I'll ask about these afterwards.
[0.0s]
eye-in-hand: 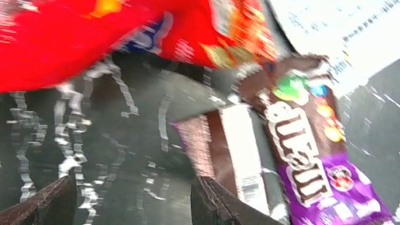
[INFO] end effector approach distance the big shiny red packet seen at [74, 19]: 2.9 in
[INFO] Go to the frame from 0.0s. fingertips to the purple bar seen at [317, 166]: 5.3 in
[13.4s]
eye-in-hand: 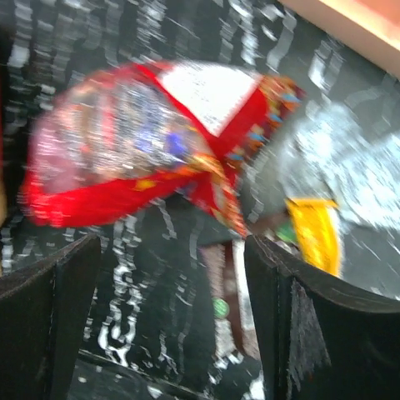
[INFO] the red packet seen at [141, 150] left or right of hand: left
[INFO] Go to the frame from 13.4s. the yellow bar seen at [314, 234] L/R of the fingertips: right
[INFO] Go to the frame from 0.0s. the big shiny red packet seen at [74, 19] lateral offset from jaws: left 1.2 in
